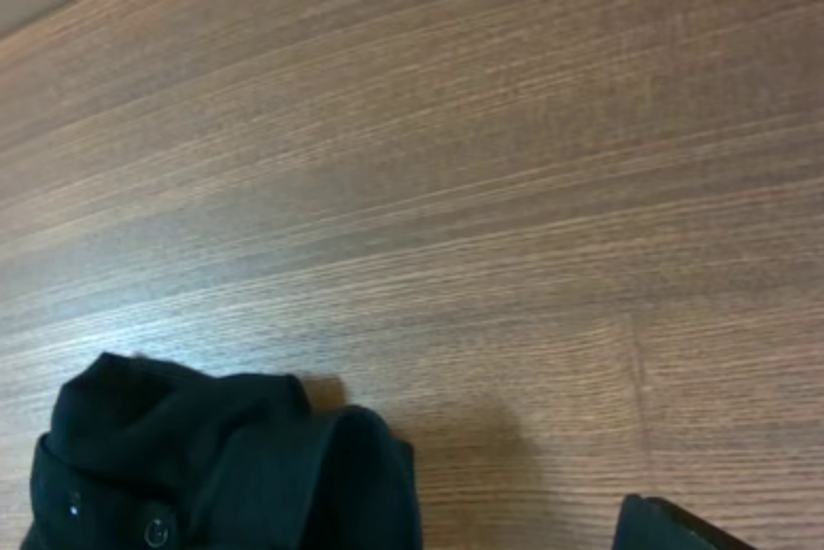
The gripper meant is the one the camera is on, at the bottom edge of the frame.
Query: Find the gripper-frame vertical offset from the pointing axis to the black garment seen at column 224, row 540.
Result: It's 149 mm down in the gripper's frame.
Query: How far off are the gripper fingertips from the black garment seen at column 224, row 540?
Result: It's 210 mm.
